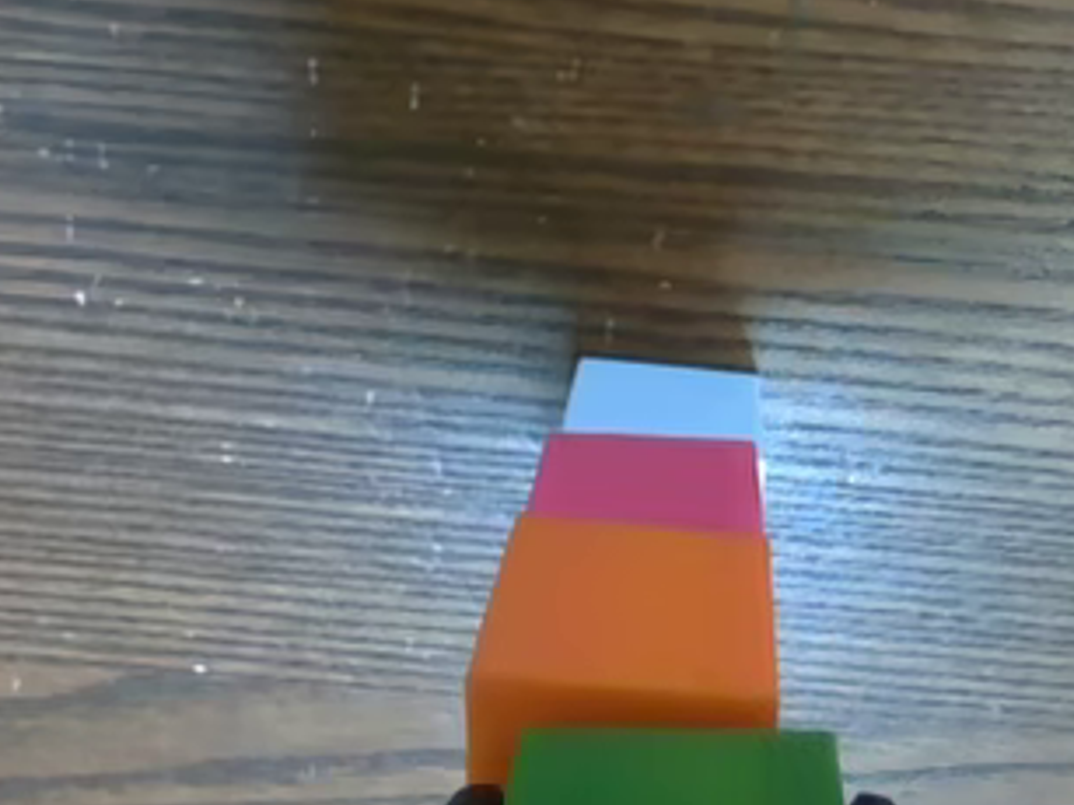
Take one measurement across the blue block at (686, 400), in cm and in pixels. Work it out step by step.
Physical size ≈ 2.5 cm
Opposite edges: (573, 394), (758, 405)
Apparent size = √((758 - 573)² + (405 - 394)²) = 185 px
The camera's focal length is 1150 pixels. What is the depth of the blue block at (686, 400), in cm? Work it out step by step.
Depth = focal length × physical size / apparent size = 1150 × 2.5 / 185 = 15.5 cm
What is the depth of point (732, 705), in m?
0.10
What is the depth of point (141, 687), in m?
0.19
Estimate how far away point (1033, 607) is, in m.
0.18
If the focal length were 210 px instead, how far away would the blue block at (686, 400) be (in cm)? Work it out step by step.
Depth = focal length × physical size / apparent size = 210 × 2.5 / 185 = 2.8 cm
